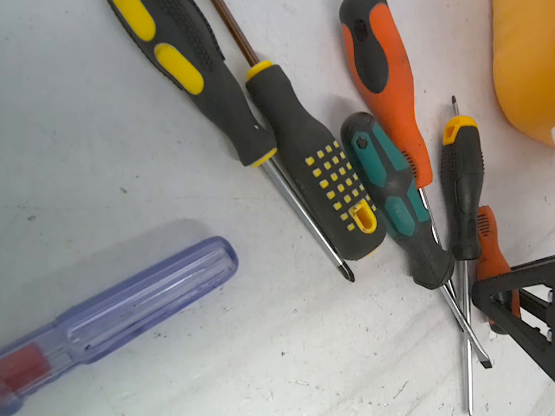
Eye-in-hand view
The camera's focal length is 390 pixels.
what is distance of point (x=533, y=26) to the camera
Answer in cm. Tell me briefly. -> It's 23.2 cm away.
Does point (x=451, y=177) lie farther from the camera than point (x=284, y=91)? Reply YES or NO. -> YES.
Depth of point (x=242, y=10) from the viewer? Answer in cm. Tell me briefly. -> 19.7 cm.
